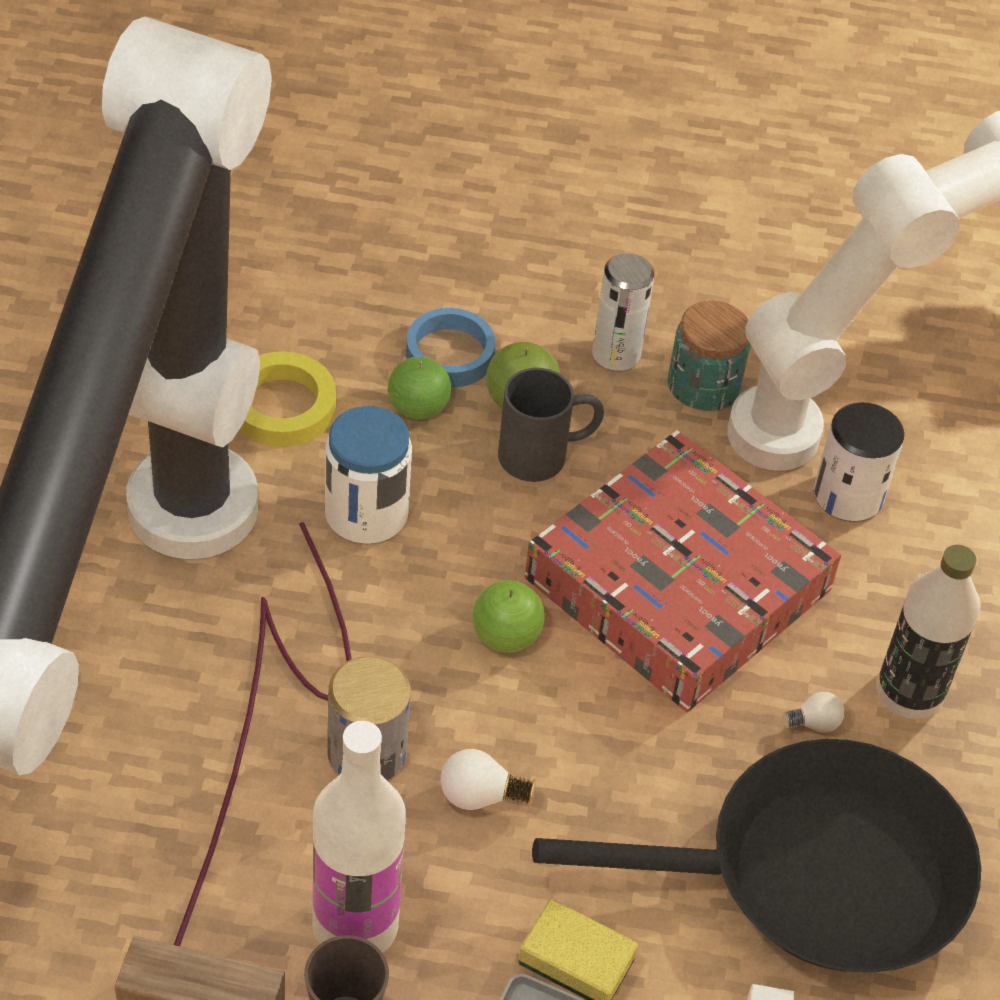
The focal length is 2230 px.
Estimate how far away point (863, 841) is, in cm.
205.6
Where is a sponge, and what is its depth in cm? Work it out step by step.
Pixel: (577, 952)
Opposite edges: (531, 929), (624, 977)
Apparent size = √((624 − 531)² + (977 − 929)²) = 105 px
True size ≈ 9.0 cm
Depth = focal length × true size / apparent size = 2230 × 9.0 / 105 = 191.1 cm
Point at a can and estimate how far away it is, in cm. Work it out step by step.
Pixel: (373, 702)
Opposite edges: (328, 715), (408, 720)
Apparent size = √((408 − 328)² + (720 − 715)²) = 80 px
True size ≈ 7.2 cm
Depth = focal length × true size / apparent size = 2230 × 7.2 / 80 = 200.7 cm
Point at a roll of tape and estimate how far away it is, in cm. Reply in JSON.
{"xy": [460, 324], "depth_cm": 242.8}
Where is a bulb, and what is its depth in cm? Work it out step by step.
Pixel: (816, 713)
Opposite edges: (783, 712), (843, 712)
Apparent size = 843 − 783 = 60 px
True size ≈ 5.6 cm
Depth = focal length × true size / apparent size = 2230 × 5.6 / 60 = 208.1 cm
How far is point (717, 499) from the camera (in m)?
2.231
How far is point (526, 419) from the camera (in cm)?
223.5
